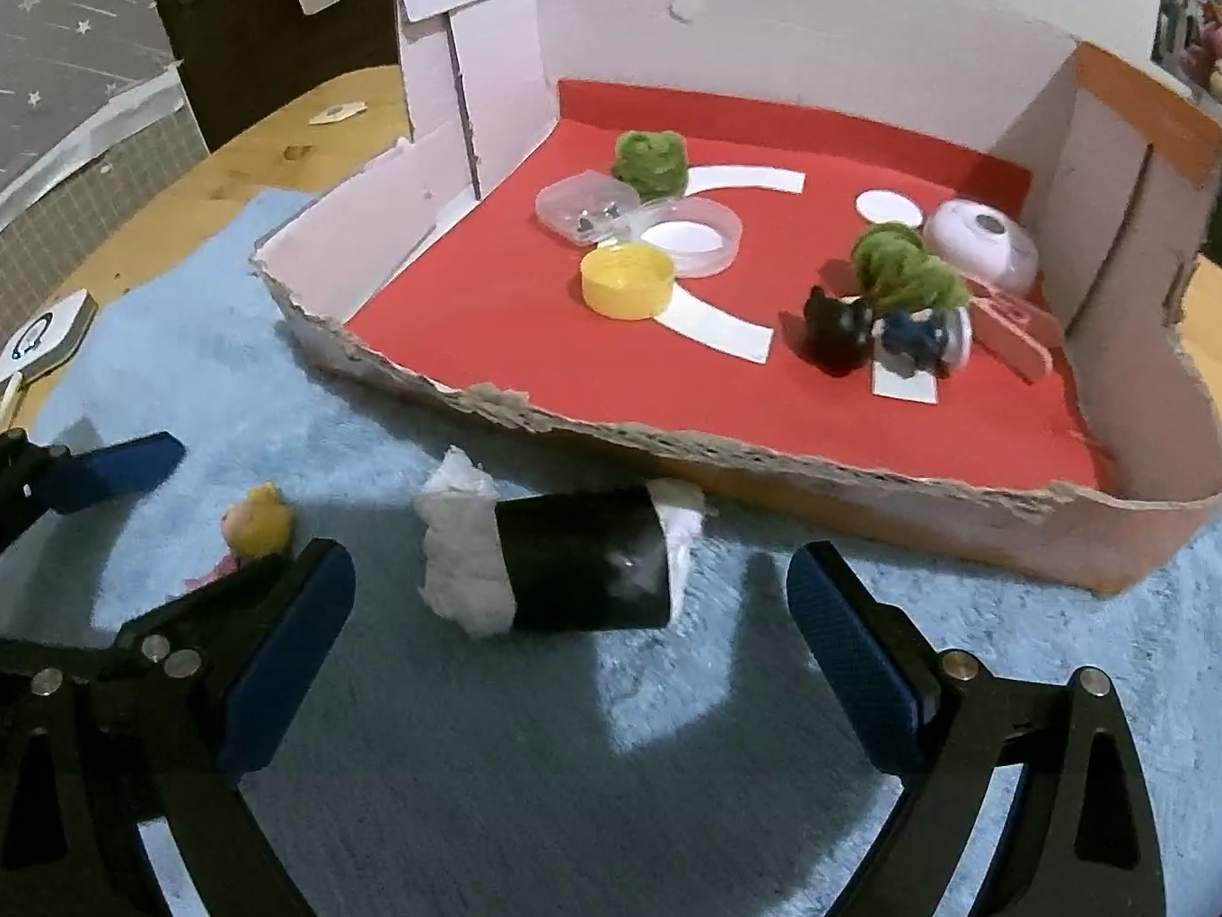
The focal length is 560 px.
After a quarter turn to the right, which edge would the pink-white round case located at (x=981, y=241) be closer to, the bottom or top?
bottom

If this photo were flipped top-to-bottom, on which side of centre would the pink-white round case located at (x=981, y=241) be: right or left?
right

